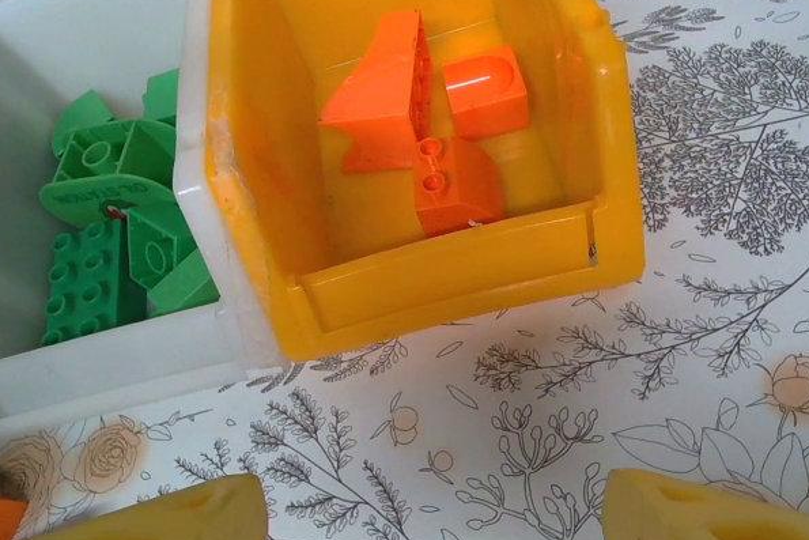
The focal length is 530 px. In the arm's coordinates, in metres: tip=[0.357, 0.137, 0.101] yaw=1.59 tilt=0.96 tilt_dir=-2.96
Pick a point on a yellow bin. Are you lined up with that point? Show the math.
Yellow bin: at (438, 289)
Going straight down, the gripper lands at: (496, 533)
Gap right in the image ~ -0.008 m
Gap up in the image ~ 0.068 m
Image right, in the arm's axes = (cos(yaw), sin(yaw)) = (cos(1.59), sin(1.59)) = (-0.019, 1.000)
Image up, in the arm's axes = (-sin(yaw), cos(yaw)) = (-1.000, -0.019)
Move = gap right * image right + gap up * image up = -0.008 * (-0.019, 1.000) + 0.068 * (-1.000, -0.019) = (-0.068, -0.009) m
Target = tip + move = (0.357, 0.137) + (-0.068, -0.009) = (0.289, 0.128) m
Distance to move = sqrt((-0.068)**2 + (-0.009)**2) = 0.069 m
Lined up (within 0.02 m)? 0.069 >= 0.02, so no
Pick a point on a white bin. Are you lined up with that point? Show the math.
White bin: at (112, 363)
Going straight down, the gripper lands at: (496, 533)
Gap right in the image ~ -0.119 m
Gap up in the image ~ 0.053 m
Image right, in the arm's axes = (cos(yaw), sin(yaw)) = (cos(1.59), sin(1.59)) = (-0.019, 1.000)
Image up, in the arm's axes = (-sin(yaw), cos(yaw)) = (-1.000, -0.019)
Move = gap right * image right + gap up * image up = -0.119 * (-0.019, 1.000) + 0.053 * (-1.000, -0.019) = (-0.051, -0.120) m
Target = tip + move = (0.357, 0.137) + (-0.051, -0.120) = (0.306, 0.017) m
Distance to move = sqrt((-0.051)**2 + (-0.120)**2) = 0.130 m
Lined up (within 0.02 m)? 0.130 >= 0.02, so no
